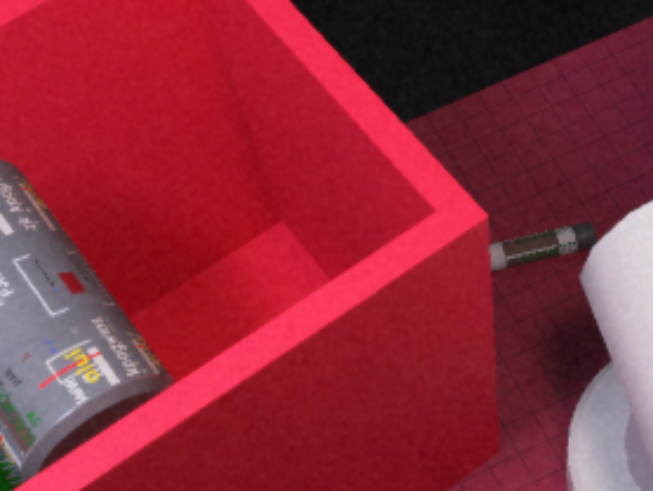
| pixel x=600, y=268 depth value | 43.4 cm |
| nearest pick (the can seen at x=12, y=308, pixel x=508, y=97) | The can seen at x=12, y=308 |
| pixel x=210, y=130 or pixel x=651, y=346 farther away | Pixel x=210, y=130 |
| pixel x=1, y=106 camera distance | 48.6 cm |
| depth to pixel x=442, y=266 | 38.7 cm |
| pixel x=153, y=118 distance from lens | 54.1 cm |
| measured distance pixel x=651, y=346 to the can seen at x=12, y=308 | 23.4 cm |
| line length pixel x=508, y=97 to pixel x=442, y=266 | 31.8 cm |
